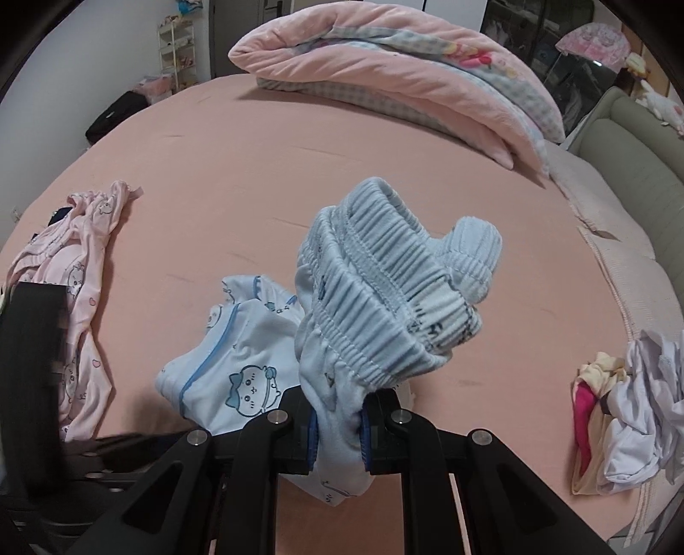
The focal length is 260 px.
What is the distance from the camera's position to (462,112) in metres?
0.465

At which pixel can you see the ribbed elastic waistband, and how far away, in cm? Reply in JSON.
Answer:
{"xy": [384, 290], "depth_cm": 7.9}

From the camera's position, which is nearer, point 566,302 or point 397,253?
point 397,253

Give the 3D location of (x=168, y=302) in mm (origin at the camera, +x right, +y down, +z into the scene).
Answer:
(-175, 8, 226)

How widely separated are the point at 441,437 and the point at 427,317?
3.9cm

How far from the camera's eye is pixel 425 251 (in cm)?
7.7

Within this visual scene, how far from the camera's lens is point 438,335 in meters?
0.074

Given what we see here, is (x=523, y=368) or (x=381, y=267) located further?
(x=523, y=368)

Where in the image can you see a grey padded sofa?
(632,141)

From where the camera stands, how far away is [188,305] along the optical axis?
0.227m

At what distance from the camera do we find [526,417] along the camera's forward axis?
0.643 feet

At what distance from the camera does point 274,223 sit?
0.299m

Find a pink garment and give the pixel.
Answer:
(81, 265)

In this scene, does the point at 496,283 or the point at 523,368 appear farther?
the point at 496,283

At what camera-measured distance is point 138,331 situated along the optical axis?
20.3 centimetres

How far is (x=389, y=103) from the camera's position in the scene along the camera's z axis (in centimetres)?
56.4

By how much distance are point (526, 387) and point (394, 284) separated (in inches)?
9.70

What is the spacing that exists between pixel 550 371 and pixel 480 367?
0.365 ft

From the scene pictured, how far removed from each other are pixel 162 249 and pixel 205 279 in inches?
3.39

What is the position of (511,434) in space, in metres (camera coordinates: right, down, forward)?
(0.164, 0.134, 0.186)

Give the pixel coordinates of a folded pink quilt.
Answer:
(406, 72)
